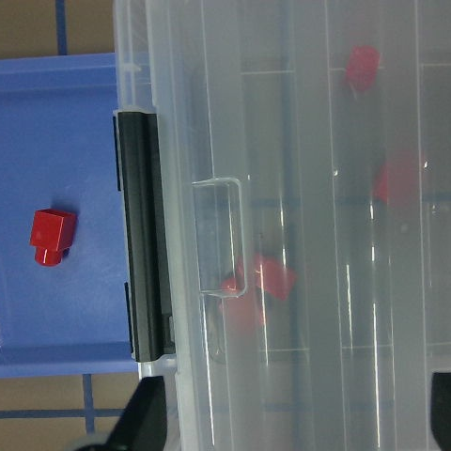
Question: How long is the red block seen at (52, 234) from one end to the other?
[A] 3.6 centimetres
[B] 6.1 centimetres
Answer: [B]

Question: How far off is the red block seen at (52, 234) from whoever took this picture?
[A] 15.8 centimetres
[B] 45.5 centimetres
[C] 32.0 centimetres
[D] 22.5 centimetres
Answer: [B]

